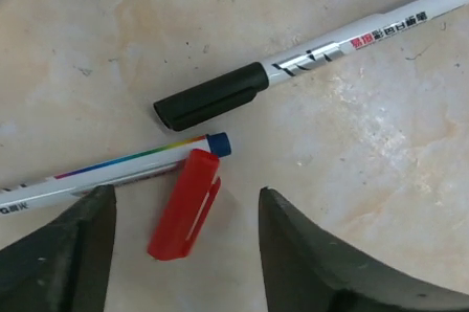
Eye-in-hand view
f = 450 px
> Assume the white marker at [229, 90] stays where it is. Does the gripper need to move right to align with it? True or false?
true
> In the picture, does the path from the white marker at [229, 90] to the red cap at [199, 183] go down or up?
down
